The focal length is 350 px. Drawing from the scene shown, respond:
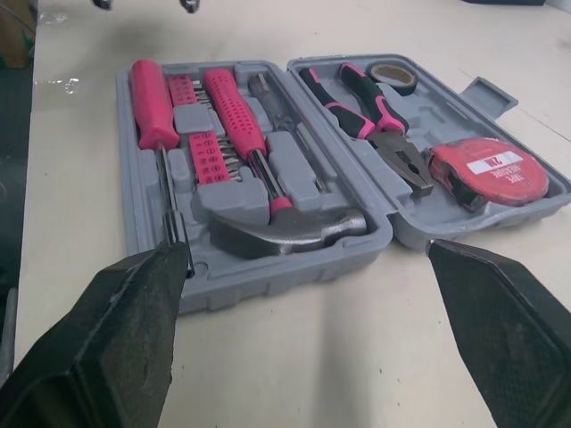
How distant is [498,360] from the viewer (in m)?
0.069

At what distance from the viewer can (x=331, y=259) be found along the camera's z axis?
5.99 inches

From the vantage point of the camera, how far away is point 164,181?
7.15 inches

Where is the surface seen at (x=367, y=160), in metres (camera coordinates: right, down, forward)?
(0.047, -0.032, 0.205)

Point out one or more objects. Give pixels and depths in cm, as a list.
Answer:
- pink screwdriver [153,100]: 21.4 cm

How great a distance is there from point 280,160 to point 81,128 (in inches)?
5.51

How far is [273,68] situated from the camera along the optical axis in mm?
272

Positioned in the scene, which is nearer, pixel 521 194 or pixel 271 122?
pixel 521 194

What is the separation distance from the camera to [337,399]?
13.5 cm

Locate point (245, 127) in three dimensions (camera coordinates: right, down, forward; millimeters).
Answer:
(-25, -54, 216)

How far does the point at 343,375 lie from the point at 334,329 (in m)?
0.020

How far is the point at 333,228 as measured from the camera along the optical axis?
6.59 inches

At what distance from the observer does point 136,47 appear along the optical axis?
325 millimetres

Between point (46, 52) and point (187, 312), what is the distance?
288 mm

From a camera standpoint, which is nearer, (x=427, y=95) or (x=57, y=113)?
(x=57, y=113)

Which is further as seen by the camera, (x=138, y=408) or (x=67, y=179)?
(x=67, y=179)

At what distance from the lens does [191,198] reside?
0.182 metres

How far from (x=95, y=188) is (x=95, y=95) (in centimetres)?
10.6
